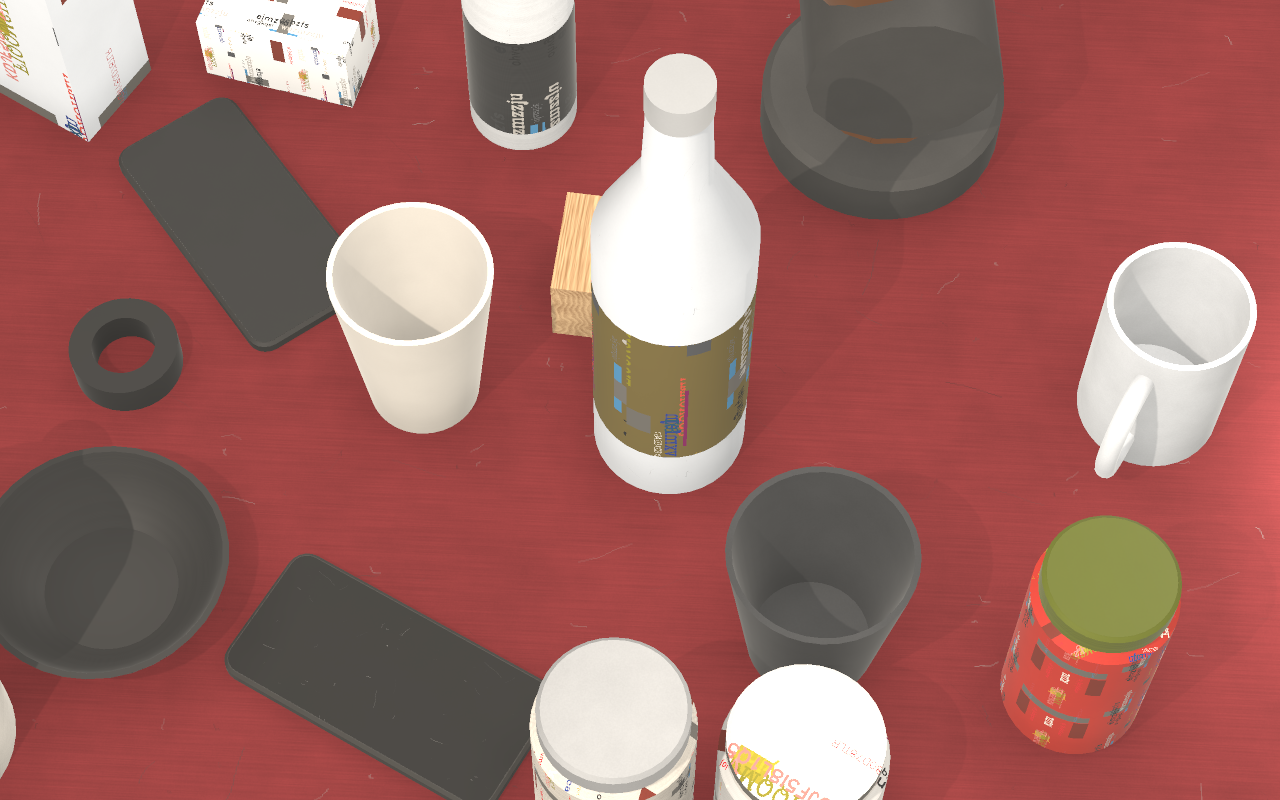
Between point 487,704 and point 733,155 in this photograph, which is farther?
point 733,155

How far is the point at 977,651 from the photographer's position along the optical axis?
1.326m

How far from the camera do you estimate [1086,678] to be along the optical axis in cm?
121.6

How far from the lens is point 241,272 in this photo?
1416 mm

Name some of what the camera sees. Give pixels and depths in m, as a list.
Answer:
- mug (1170,325): 1.383 m
- jar (613,726): 1.154 m

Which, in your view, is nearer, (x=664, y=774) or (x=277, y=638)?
(x=664, y=774)

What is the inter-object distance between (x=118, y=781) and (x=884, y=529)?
0.380 metres

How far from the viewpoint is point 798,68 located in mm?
1446

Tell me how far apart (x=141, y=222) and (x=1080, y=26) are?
520 millimetres

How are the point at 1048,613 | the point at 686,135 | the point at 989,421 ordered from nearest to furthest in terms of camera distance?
the point at 686,135 → the point at 1048,613 → the point at 989,421

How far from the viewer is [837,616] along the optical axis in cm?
133.0

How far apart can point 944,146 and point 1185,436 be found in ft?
0.656

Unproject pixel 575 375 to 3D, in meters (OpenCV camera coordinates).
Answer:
(-0.033, -0.013, 1.397)

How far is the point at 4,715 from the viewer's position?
1279 millimetres

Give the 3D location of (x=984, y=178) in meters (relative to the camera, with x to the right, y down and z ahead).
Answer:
(0.183, -0.118, 1.456)

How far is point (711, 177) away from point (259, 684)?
0.343 meters

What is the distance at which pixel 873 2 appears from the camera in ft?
4.318

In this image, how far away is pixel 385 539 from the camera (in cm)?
135.3
